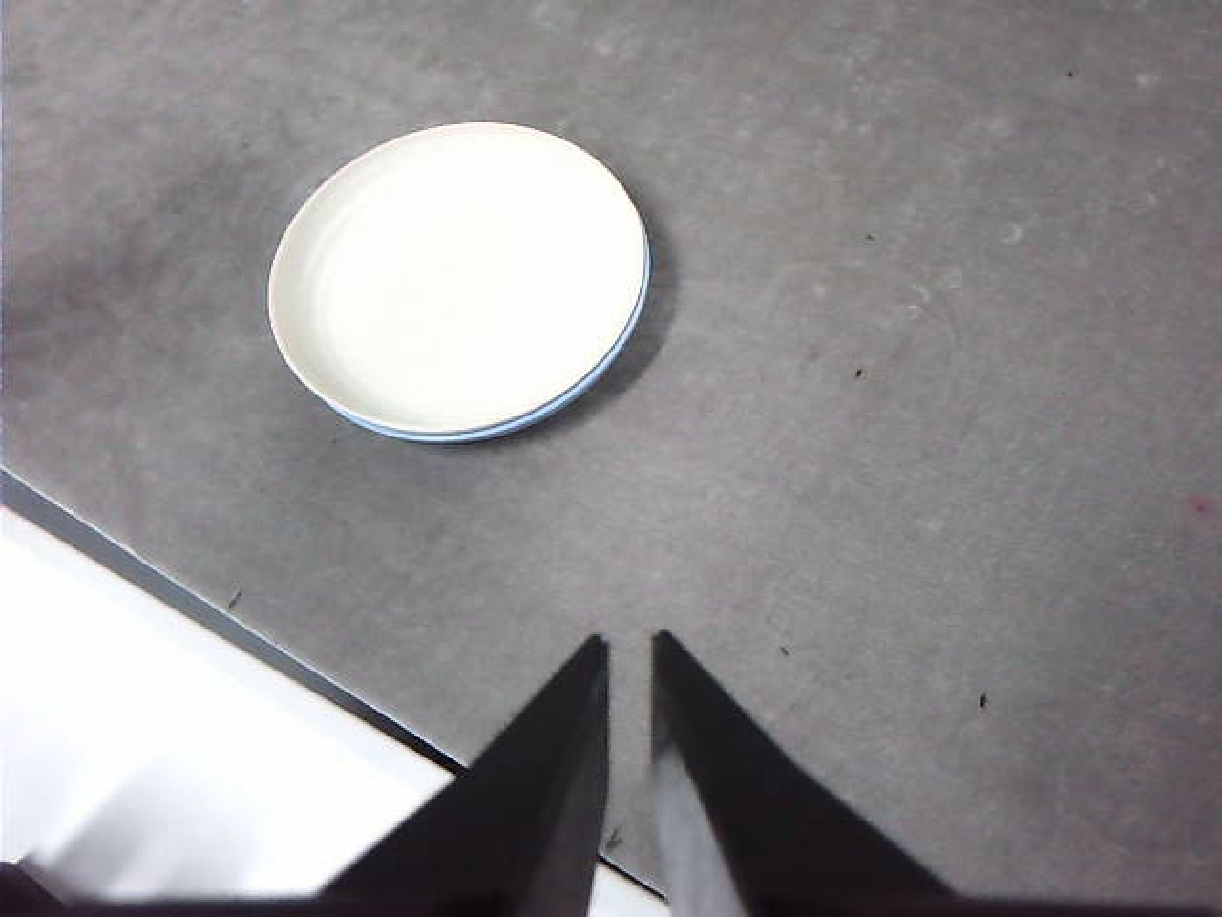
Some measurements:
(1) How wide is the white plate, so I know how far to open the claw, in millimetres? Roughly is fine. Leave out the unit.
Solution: 200
